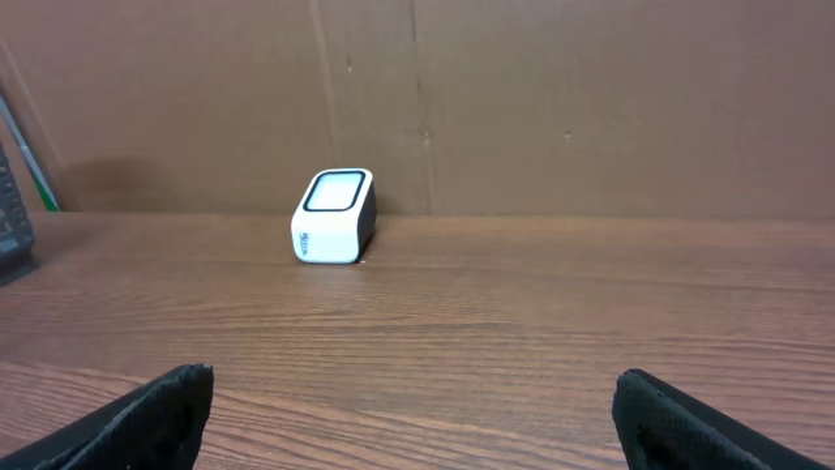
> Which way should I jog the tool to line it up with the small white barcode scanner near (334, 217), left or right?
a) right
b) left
b
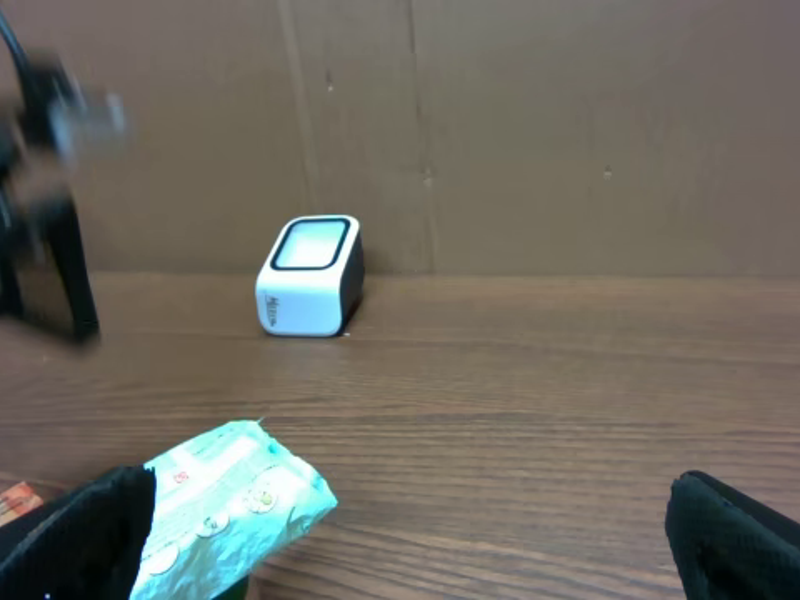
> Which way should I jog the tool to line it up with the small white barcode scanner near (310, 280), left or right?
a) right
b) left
b
